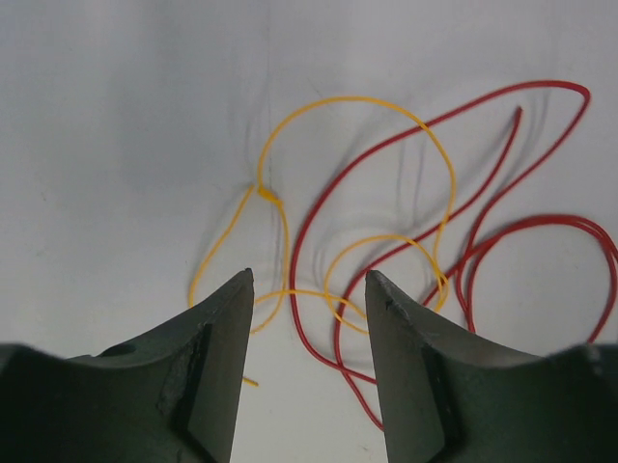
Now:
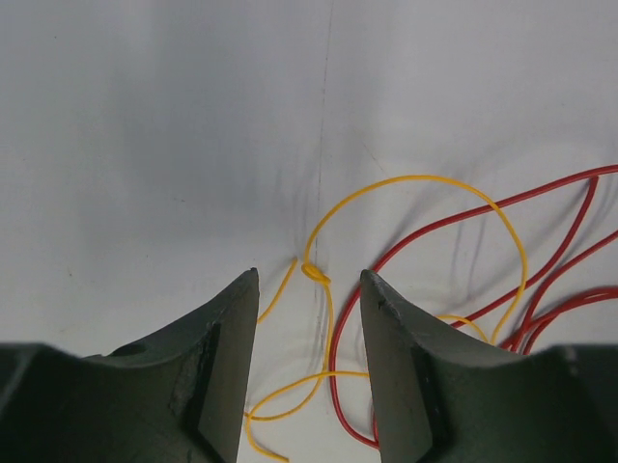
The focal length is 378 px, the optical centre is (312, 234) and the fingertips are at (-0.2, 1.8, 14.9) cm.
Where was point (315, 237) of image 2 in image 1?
[268, 163]
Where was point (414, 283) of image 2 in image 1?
[364, 209]
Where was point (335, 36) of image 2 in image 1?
out of view
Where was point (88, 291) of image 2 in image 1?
[62, 215]
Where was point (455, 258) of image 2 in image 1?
[399, 185]
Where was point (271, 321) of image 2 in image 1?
[232, 243]
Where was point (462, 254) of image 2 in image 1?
[405, 182]
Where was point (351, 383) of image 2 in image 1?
[310, 305]
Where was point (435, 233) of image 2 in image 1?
[377, 160]
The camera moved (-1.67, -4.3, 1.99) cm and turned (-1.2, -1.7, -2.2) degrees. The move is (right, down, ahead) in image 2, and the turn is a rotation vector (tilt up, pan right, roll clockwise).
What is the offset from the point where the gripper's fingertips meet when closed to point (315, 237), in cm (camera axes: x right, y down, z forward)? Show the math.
In image 1: (268, 163)
Lens distortion: small
Corrected for the turn = (268, 163) rotated by (1.2, 1.7, 2.2) degrees = (282, 154)
Shift in y = 154 - 237 = -83 px
Pixels from centre = 154 - 234 = -80 px
Depth = (focal length · move down - pixels from centre · move ahead) / shift = (378 · (-4.3) - (-80) · 1.99) / (-83) = (-1625.4 - (-159.2)) / (-83) = -1466.2 / (-83) = 17.7 cm
Right of the camera = (x - centre x) · depth / focal length = (315 - 312) · 17.7 / 378 = 0.1 cm
Down from the camera = (y - centre y) · depth / focal length = (237 - 234) · 17.7 / 378 = 0.1 cm
Offset = (right, down, depth) - fingertips = (0.1, 0.1, 17.7) - (-0.2, 1.8, 14.9) = (0.3, -1.7, 2.8) cm
Is that point where the fingertips would close? no
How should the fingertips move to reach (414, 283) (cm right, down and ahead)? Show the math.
In image 1: (364, 209)
Lens distortion: small
Corrected for the turn = (364, 209) rotated by (1.2, 1.7, 2.2) degrees = (377, 203)
Shift in y = 203 - 283 = -80 px
Pixels from centre = 203 - 234 = -31 px
Depth = (focal length · move down - pixels from centre · move ahead) / shift = (378 · (-4.3) - (-31) · 1.99) / (-80) = (-1625.4 - (-61.69)) / (-80) = -1563.71 / (-80) = 19.5 cm
Right of the camera = (x - centre x) · depth / focal length = (414 - 312) · 19.5 / 378 = 5.3 cm
Down from the camera = (y - centre y) · depth / focal length = (283 - 234) · 19.5 / 378 = 2.5 cm
Offset = (right, down, depth) - fingertips = (5.3, 2.5, 19.5) - (-0.2, 1.8, 14.9) = (5.5, 0.7, 4.6) cm
Is that point where the fingertips would close? no
